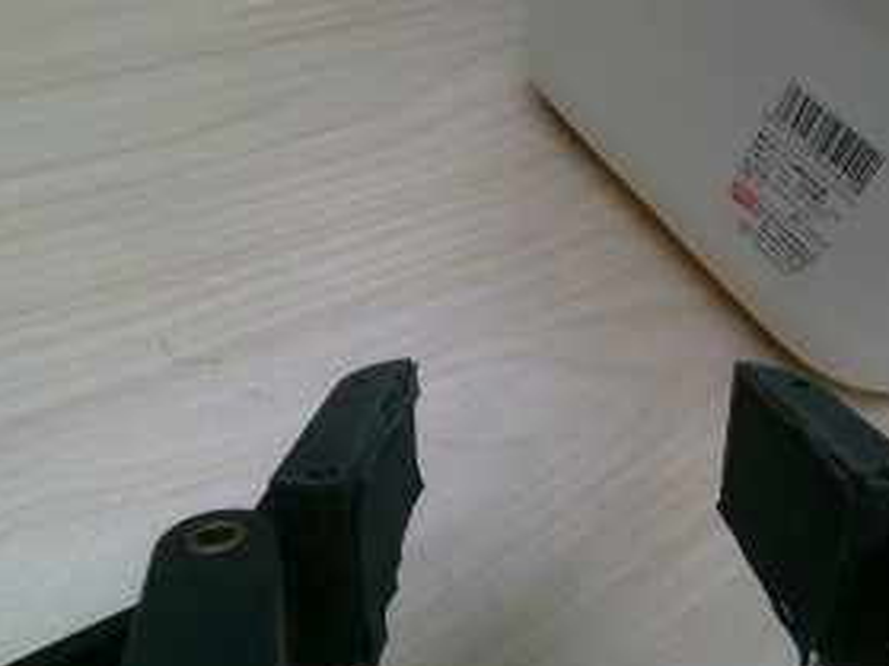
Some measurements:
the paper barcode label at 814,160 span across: 26 millimetres.
